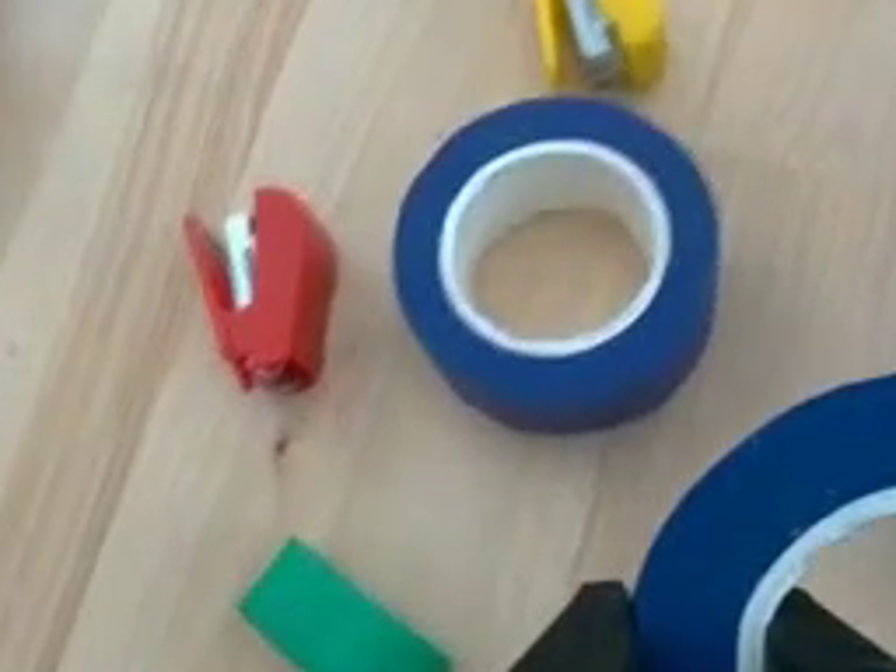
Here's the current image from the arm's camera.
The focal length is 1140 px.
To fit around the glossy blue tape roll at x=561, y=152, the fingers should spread 59 millimeters.
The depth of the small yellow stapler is 233 millimeters.
